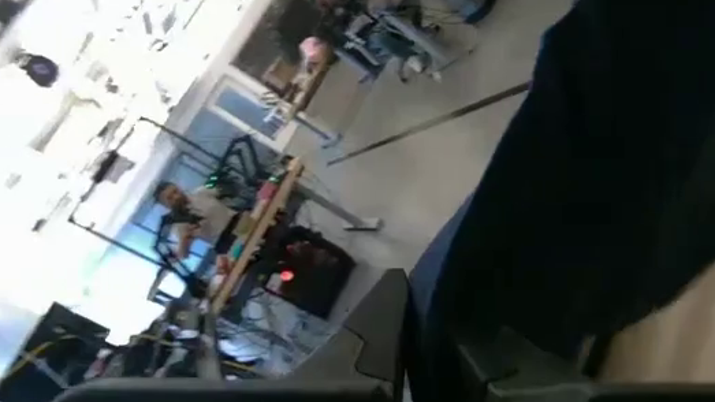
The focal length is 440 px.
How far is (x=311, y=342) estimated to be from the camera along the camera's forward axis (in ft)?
9.806

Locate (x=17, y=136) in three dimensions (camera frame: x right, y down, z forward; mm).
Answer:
(-2579, -491, 3433)

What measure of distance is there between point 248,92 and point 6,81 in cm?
184.7

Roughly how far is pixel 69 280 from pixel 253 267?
150.3 centimetres

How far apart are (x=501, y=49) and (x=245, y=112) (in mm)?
2515

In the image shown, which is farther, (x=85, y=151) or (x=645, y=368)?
(x=85, y=151)

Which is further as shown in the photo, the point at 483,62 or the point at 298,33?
the point at 298,33

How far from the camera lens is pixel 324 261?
3.025m

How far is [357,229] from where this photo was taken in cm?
336.7

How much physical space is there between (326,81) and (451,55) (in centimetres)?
138.9

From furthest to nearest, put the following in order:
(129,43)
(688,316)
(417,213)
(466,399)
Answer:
(129,43), (417,213), (688,316), (466,399)

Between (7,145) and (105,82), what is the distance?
37.12 inches

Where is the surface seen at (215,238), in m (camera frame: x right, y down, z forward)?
(-1.014, 0.270, 3.200)

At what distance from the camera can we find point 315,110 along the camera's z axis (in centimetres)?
446.0

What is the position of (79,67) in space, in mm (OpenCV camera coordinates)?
(-2326, -1118, 3799)

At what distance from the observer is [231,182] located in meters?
3.244

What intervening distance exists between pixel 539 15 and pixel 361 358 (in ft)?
10.052

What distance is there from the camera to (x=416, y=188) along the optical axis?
2.885 meters

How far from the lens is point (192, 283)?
10.166 feet

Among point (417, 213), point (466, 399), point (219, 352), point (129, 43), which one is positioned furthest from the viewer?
point (129, 43)

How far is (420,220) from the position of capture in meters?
2.586

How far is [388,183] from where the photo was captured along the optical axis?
3.347 meters
